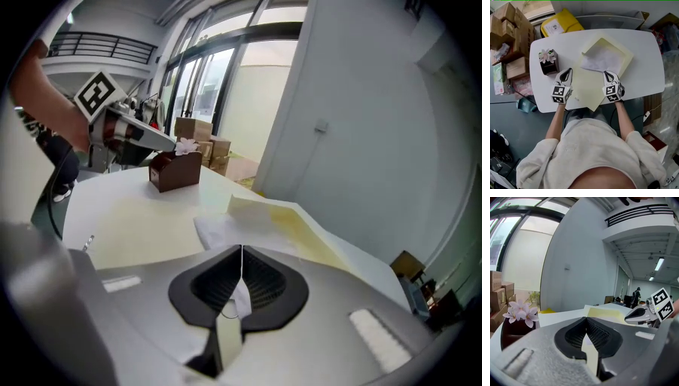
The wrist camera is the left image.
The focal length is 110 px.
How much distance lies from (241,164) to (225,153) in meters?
0.319

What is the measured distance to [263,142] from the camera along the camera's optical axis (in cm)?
125.8

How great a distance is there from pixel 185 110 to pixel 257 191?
6.731 feet

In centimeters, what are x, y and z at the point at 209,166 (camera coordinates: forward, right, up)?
(108.5, -33.3, 24.7)

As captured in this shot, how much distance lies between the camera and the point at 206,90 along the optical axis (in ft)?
4.717

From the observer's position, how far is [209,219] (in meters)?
0.264

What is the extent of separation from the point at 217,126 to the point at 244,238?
1.662m

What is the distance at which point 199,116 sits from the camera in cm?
164.7

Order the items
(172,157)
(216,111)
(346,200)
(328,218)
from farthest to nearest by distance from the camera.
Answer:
(216,111) > (328,218) > (346,200) > (172,157)

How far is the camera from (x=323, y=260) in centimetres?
18.9

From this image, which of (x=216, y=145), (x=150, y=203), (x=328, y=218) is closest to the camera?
(x=150, y=203)

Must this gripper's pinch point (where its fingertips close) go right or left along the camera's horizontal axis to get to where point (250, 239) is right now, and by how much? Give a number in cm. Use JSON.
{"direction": "right", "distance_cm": 2.5}

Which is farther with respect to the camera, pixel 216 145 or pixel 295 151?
pixel 216 145

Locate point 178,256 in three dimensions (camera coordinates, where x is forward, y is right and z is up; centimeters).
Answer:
(16.1, -10.9, -11.1)

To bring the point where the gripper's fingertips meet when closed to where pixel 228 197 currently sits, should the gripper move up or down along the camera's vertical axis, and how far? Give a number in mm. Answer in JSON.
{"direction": "up", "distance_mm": 29}

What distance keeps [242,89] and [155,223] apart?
1.736 metres

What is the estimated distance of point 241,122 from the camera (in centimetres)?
134.0

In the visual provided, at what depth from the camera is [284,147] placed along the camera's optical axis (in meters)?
0.870

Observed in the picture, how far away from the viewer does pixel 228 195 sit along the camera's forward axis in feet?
1.330

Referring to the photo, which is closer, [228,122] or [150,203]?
[150,203]

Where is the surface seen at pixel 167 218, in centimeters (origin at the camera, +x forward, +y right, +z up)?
(22.8, -17.1, -6.2)

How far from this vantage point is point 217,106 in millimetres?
1380

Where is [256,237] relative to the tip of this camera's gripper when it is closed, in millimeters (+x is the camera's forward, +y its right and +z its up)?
(151, 40, -56)

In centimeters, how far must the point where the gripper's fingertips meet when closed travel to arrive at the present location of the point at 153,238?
17.7

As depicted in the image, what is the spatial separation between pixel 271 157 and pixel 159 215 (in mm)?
905

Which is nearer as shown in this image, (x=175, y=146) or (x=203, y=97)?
(x=175, y=146)

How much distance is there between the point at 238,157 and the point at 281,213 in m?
1.290
